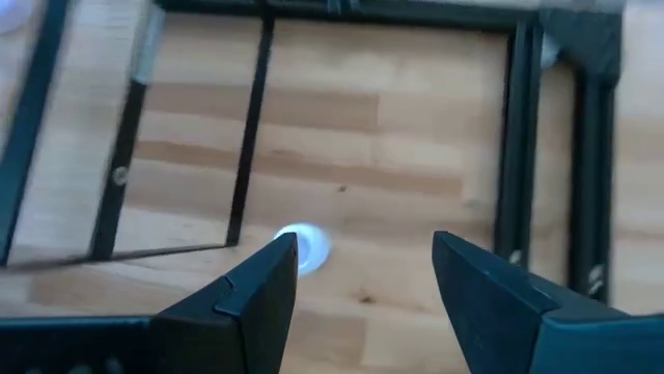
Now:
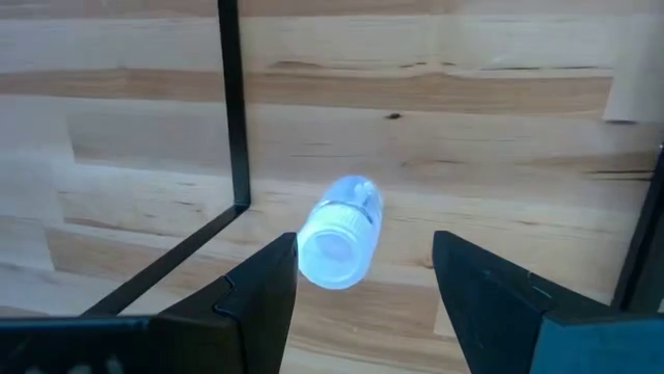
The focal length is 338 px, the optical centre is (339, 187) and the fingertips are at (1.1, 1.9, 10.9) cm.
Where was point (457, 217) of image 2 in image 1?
[375, 259]
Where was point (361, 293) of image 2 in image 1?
[306, 323]
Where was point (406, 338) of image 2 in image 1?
[339, 369]
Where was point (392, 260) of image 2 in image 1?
[332, 294]
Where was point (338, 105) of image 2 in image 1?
[309, 180]
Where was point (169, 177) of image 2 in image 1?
[176, 219]
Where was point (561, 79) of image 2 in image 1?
[436, 174]
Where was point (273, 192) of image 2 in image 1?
[252, 236]
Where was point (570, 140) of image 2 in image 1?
[443, 210]
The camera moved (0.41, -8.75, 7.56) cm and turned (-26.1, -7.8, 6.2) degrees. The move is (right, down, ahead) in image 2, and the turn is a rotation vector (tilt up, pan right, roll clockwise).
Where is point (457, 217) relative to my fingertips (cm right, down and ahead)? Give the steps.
Match in image 1: (375, 259)
Lens distortion: small
Without the rotation = (375, 259) rotated by (26.1, 7.8, -6.2) degrees = (423, 95)
Disparity in y = 95 - 217 = -122 px
Pixels from centre = 95 - 187 = -92 px
Depth = (focal length * move down - pixels from centre * move ahead) / disparity = (338 * (-8.75) - (-92) * 7.56) / (-122) = (-2957.5 - (-695.52)) / (-122) = -2261.98 / (-122) = 18.5 cm
Right of the camera = (x - centre x) * depth / focal length = (457 - 339) * 18.5 / 338 = 6.5 cm
Down from the camera = (y - centre y) * depth / focal length = (217 - 187) * 18.5 / 338 = 1.6 cm
Offset = (right, down, depth) - fingertips = (6.5, 1.6, 18.5) - (1.1, 1.9, 10.9) = (5.4, -0.3, 7.6) cm
Would closing now pinch that exact spot? no
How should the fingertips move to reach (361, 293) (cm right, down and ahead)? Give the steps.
Match in image 1: (306, 323)
Lens distortion: small
Without the rotation = (306, 323) rotated by (26.1, 7.8, -6.2) degrees = (359, 162)
Disparity in y = 162 - 293 = -131 px
Pixels from centre = 162 - 187 = -25 px
Depth = (focal length * move down - pixels from centre * move ahead) / disparity = (338 * (-8.75) - (-25) * 7.56) / (-131) = (-2957.5 - (-189)) / (-131) = -2768.5 / (-131) = 21.1 cm
Right of the camera = (x - centre x) * depth / focal length = (361 - 339) * 21.1 / 338 = 1.4 cm
Down from the camera = (y - centre y) * depth / focal length = (293 - 187) * 21.1 / 338 = 6.6 cm
Offset = (right, down, depth) - fingertips = (1.4, 6.6, 21.1) - (1.1, 1.9, 10.9) = (0.3, 4.7, 10.2) cm
Would closing now pinch that exact spot? no
